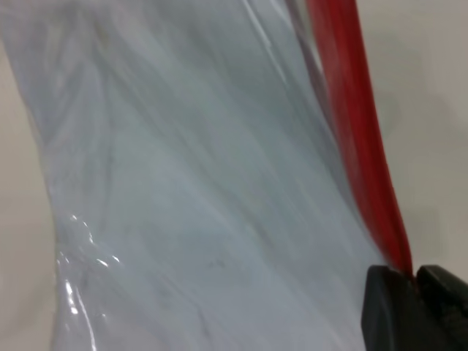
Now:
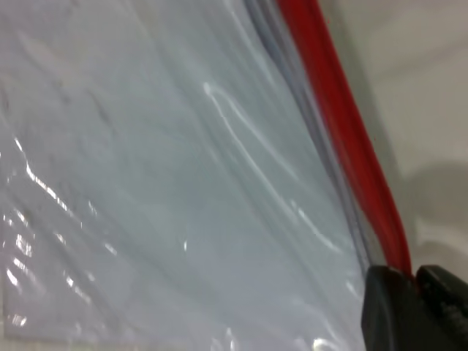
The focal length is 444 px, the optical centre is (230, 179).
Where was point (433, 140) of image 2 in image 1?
hidden
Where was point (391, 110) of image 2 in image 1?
hidden
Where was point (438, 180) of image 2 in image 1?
out of view
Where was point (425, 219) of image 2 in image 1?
out of view
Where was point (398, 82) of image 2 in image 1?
hidden
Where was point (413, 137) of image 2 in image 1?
hidden
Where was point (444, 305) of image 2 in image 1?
on the gripper
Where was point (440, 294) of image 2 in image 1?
on the gripper
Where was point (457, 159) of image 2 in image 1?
out of view
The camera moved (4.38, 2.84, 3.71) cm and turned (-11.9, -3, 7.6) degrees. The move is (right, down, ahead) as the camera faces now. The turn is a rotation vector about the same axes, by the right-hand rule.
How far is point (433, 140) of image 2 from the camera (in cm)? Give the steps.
Same point in image 1: hidden, so can't triangulate
Depth by eye ≈ 18.1 cm
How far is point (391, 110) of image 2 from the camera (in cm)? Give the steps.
Same point in image 1: hidden, so can't triangulate
Depth by eye ≈ 18.7 cm
